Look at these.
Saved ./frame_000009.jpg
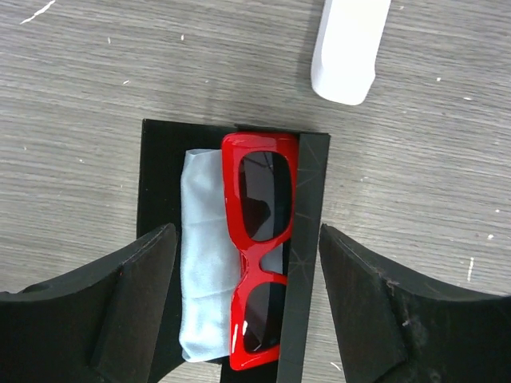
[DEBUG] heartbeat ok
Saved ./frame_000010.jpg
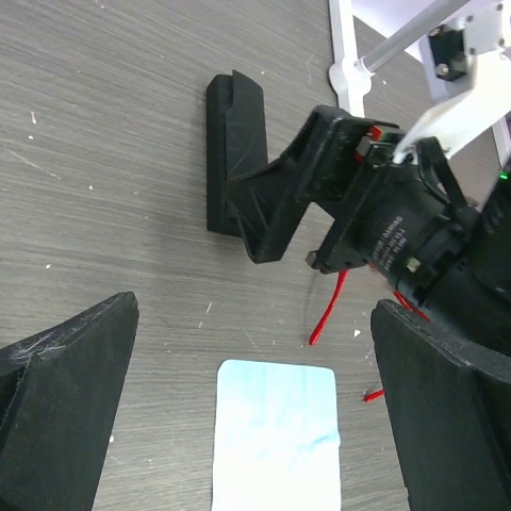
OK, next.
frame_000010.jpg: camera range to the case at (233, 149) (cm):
37.9
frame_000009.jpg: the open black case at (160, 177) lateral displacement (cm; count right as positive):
-4.3
